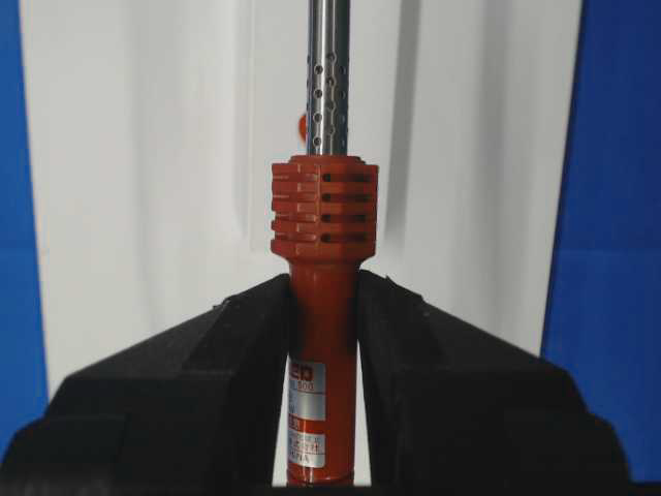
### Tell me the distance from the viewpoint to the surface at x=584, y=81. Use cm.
30.2 centimeters

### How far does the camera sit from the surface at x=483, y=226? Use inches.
12.2 inches

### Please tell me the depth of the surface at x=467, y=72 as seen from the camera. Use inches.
11.5 inches

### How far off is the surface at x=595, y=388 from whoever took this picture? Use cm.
34.1 centimeters

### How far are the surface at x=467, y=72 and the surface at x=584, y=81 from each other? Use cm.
5.6 centimeters

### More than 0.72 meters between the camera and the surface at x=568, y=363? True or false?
false

